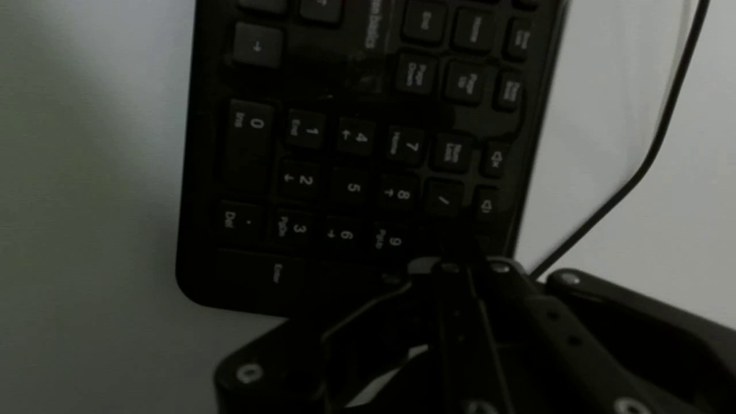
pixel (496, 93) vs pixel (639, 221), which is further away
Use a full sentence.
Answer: In this photo, of pixel (496, 93) and pixel (639, 221), the more distant one is pixel (639, 221).
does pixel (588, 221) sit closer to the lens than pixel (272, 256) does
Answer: no
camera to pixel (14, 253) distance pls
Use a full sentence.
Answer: The depth of pixel (14, 253) is 16.7 cm.
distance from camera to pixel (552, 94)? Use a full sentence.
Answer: The picture puts pixel (552, 94) at a depth of 19.0 cm.
